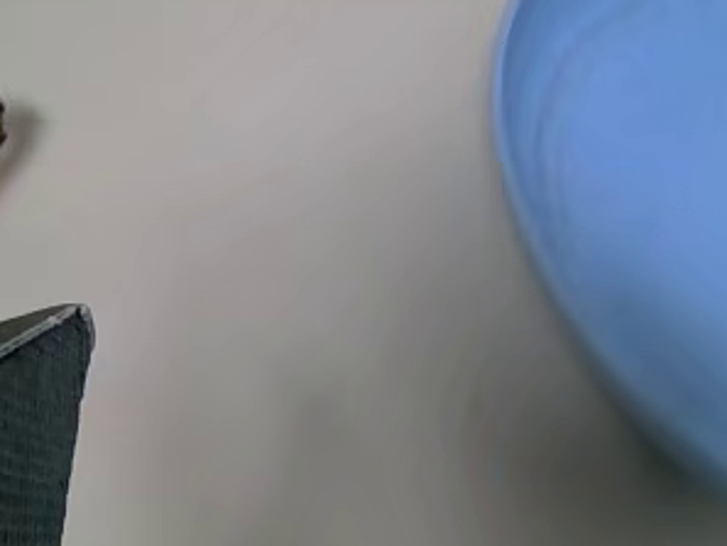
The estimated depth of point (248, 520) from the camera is 6.3in.
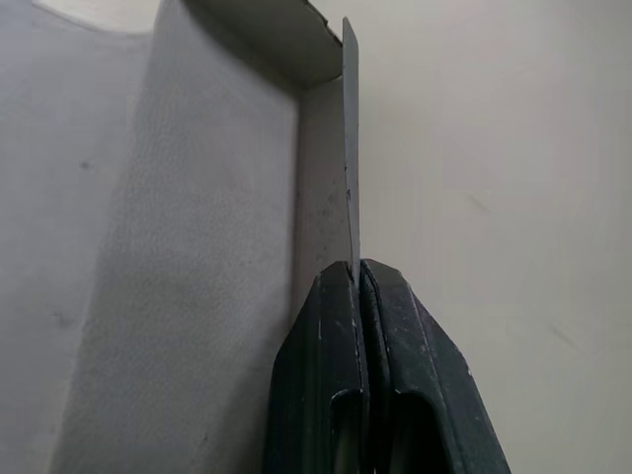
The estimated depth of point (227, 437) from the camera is 3.1in.
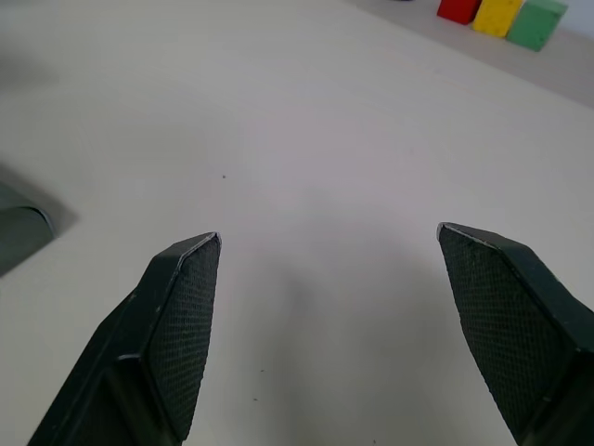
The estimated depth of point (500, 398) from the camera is 2.8in.
